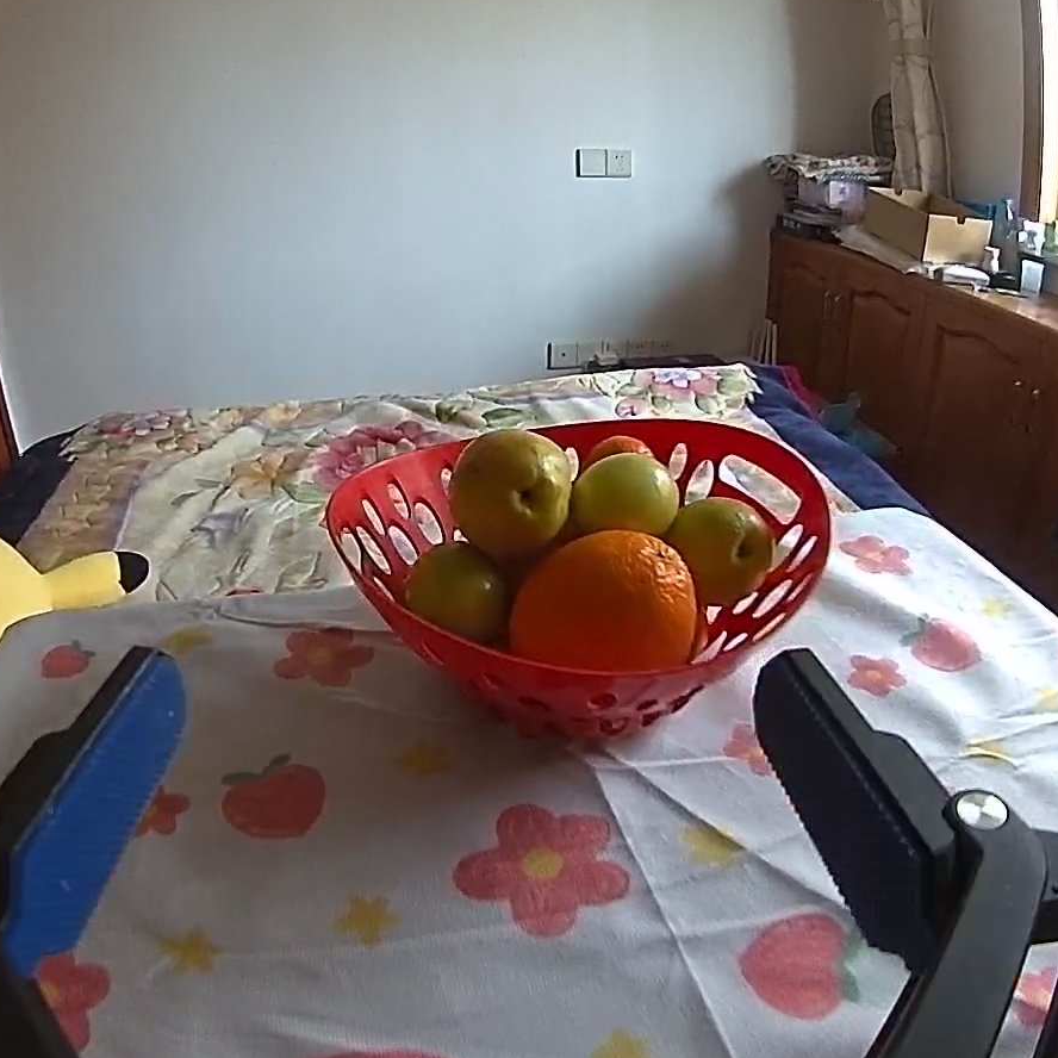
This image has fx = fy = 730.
<question>What's the green apple at [515, 474]'s width? Give it in meters.</question>
<answer>approximately 0.054 m</answer>
<question>So how far away from us is the yellow-green fruit at [455, 587] in this picture? Give it in meters.</question>
<answer>approximately 0.329 m</answer>
<question>Depth of the cloth at [608, 975] from the viewer? Give it in meters.</question>
<answer>approximately 0.213 m</answer>
